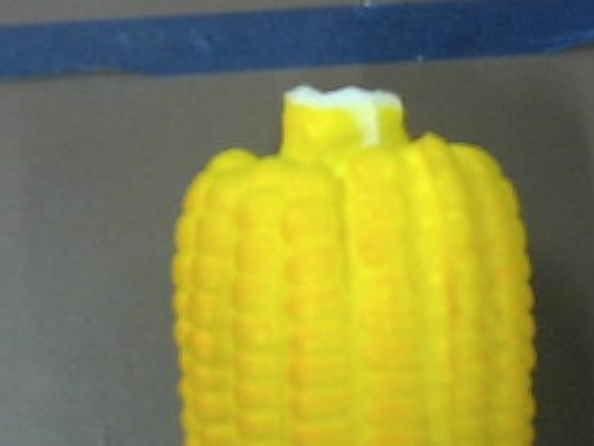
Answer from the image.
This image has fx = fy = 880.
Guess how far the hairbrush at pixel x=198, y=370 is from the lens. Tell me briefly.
I can't spot any hairbrush.
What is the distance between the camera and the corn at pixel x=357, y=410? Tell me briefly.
The corn at pixel x=357, y=410 sits 4.3 inches from the camera.
